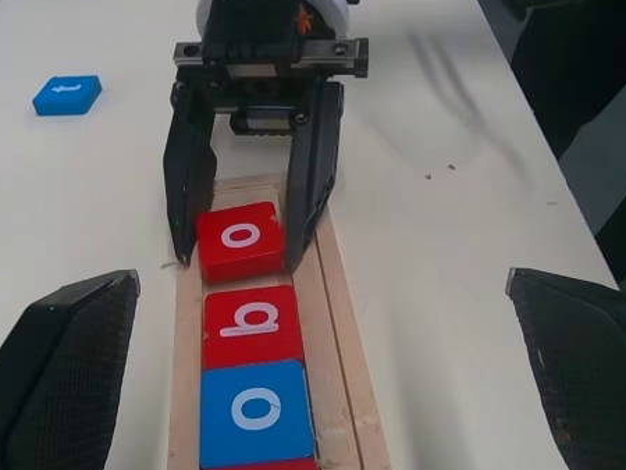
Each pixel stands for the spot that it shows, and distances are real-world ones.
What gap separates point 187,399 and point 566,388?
132 mm

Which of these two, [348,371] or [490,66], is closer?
[348,371]

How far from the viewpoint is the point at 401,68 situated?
358 millimetres

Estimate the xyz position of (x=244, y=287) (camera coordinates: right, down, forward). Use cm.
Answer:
(-2.7, 2.1, 21.6)

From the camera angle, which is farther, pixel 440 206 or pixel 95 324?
pixel 440 206

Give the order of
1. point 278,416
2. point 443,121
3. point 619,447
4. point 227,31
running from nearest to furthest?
1. point 619,447
2. point 278,416
3. point 227,31
4. point 443,121

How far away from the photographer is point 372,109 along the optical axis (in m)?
0.325

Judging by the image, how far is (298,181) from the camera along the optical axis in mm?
224

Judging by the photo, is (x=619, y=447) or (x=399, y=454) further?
(x=399, y=454)

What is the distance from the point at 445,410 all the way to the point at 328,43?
145mm

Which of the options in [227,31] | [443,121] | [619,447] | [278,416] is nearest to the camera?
[619,447]

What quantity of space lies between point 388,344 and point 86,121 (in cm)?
23.7

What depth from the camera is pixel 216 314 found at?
7.82 inches

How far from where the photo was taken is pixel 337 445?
175 mm

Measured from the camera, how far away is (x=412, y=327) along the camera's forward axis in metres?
0.211

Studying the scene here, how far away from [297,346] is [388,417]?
0.039 meters

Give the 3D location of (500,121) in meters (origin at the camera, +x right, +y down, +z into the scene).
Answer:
(0.104, -0.063, 0.311)

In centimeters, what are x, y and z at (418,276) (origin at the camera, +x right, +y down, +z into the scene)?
(4.3, 1.7, 22.9)

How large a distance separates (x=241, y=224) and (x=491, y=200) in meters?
0.121

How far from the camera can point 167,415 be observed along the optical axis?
0.183 meters

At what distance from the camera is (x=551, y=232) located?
24.8 cm

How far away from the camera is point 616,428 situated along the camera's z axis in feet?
0.243

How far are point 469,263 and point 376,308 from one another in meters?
0.048
